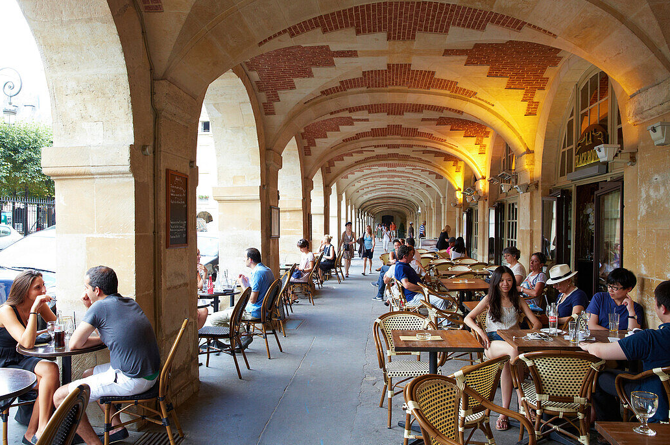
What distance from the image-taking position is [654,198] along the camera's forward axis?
4341mm

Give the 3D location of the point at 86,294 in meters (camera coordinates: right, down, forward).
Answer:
(-1.64, 0.48, 3.06)

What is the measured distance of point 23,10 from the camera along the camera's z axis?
3.06 metres

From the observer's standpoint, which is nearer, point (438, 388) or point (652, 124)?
point (438, 388)

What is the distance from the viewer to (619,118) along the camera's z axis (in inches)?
225

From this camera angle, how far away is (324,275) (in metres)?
12.8

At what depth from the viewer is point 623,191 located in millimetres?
5366

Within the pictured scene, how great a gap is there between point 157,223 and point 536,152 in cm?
675

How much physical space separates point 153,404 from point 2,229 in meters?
12.4

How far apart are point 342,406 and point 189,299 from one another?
63.4 inches

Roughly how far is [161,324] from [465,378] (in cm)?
237

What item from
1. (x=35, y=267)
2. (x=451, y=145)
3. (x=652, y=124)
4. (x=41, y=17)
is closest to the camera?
(x=41, y=17)

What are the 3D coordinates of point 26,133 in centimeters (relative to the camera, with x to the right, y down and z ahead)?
(-1187, -343, 1787)

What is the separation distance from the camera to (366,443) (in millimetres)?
3124

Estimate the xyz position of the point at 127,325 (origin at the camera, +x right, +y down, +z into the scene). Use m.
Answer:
(-1.27, 0.63, 2.85)

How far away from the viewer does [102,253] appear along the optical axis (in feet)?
11.0

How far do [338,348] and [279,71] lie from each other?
4038 mm

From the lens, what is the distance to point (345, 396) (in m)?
3.99

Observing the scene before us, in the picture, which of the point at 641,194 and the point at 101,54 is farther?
the point at 641,194

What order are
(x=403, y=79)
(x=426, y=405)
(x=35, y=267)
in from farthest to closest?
(x=403, y=79)
(x=35, y=267)
(x=426, y=405)

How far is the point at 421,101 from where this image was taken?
8.52 metres

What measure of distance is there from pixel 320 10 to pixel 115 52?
6.07 feet

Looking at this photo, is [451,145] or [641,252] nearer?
[641,252]
